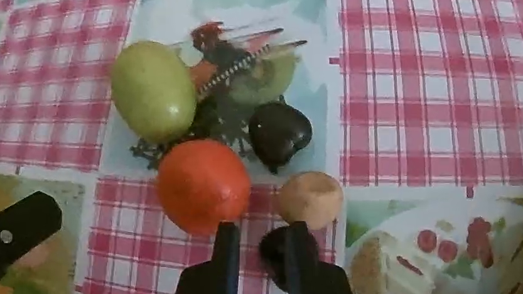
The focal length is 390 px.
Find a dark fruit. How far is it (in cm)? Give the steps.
Location: (279, 130)
Edge pixels: (253, 152), (300, 110)
Size in the image = √((300 - 253)² + (152 - 110)²) = 63 px
Physical size ≈ 2.6 cm
Distance from the camera = focal length × physical size / size in the image = 390 × 2.6 / 63 = 16.1 cm
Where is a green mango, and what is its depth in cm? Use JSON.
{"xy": [153, 92], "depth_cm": 16.0}
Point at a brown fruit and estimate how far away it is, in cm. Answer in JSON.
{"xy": [311, 200], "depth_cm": 14.5}
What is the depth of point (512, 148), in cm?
15.4
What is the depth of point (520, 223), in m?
0.143
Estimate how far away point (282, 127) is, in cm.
16.0
